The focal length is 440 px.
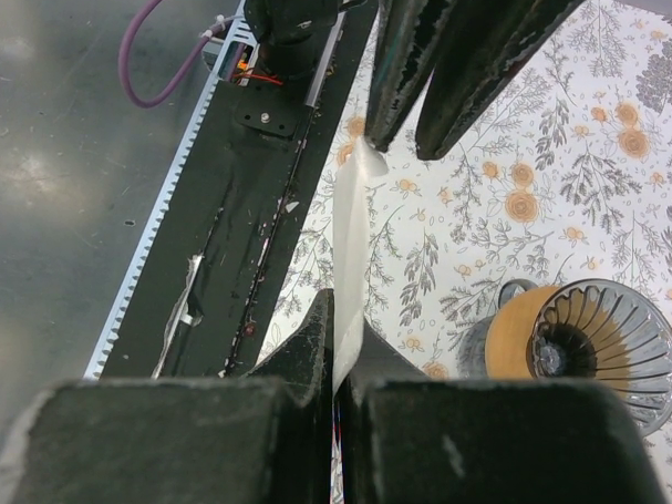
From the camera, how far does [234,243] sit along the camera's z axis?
0.46m

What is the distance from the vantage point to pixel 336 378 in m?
0.08

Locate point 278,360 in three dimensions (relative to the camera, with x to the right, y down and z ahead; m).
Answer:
(-0.012, 0.022, 0.089)

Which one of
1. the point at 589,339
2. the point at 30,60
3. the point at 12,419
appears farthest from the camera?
the point at 30,60

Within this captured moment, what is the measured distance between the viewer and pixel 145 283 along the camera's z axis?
1.445 feet

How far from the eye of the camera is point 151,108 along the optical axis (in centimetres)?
49.3

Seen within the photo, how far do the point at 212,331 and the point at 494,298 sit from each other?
11.80 inches

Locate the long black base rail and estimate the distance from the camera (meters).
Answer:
[249, 216], 0.469 meters

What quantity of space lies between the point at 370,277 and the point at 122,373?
0.26m

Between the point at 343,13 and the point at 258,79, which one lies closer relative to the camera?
the point at 258,79

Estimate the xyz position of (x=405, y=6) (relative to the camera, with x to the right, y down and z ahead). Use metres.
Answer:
(0.012, -0.043, 0.076)

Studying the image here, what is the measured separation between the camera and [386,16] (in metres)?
0.09

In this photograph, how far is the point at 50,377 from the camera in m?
0.41

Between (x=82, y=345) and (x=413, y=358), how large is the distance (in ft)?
1.08

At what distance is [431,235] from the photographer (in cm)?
48.2

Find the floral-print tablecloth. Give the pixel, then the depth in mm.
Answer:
(587, 150), 526 mm

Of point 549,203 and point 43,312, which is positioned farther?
point 549,203

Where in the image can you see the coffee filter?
[349, 238]

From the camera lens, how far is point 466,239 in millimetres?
483

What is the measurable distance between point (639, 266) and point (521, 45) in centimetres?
52.4
